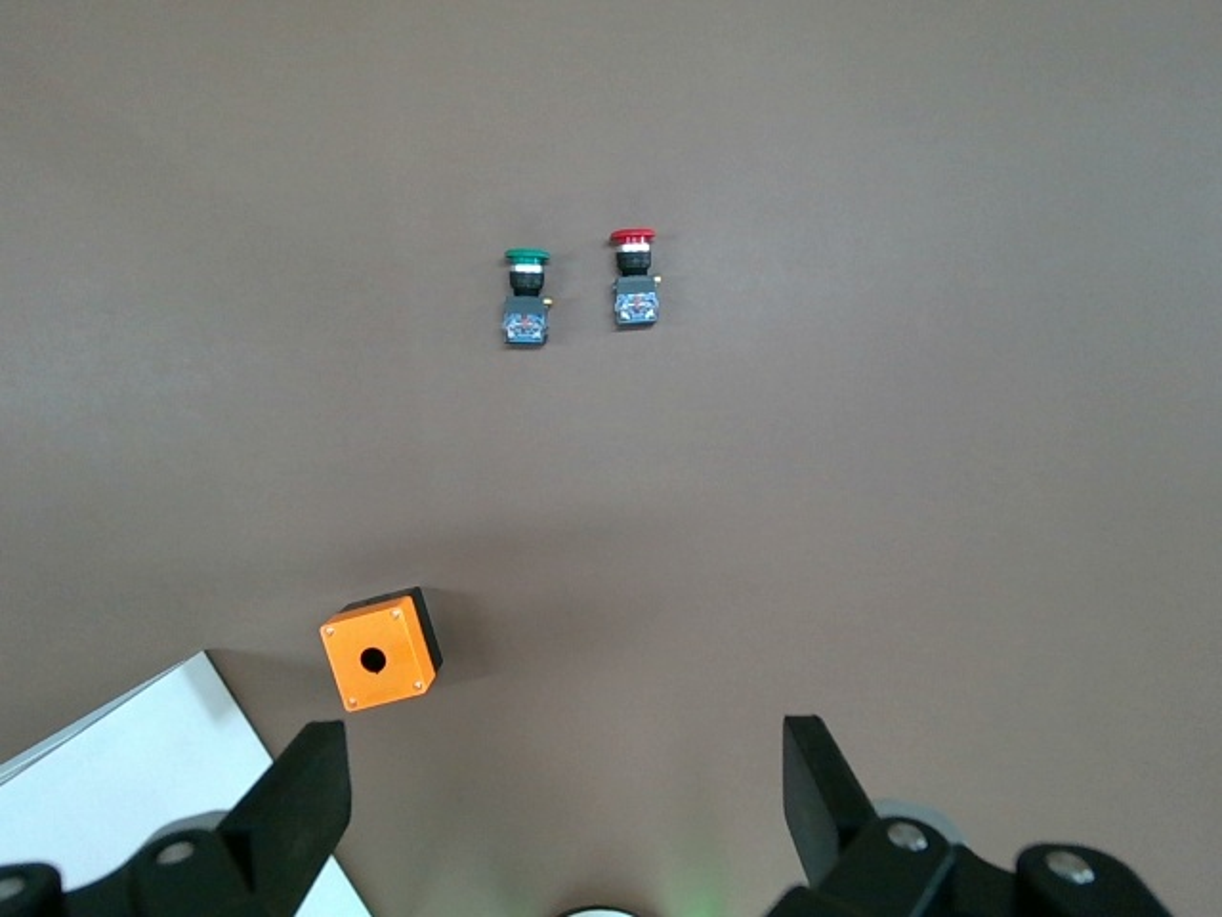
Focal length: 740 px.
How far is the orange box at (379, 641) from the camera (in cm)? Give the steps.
True span: about 8.7 cm
Edge pixels: (367, 601), (397, 700)
Apparent span = sqrt((397 - 367)^2 + (700 - 601)^2) = 103 px
Distance = focal length * true span / apparent span = 740 * 8.7 / 103 = 62.5 cm
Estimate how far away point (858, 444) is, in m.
0.66
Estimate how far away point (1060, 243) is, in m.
0.64
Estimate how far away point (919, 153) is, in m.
0.63
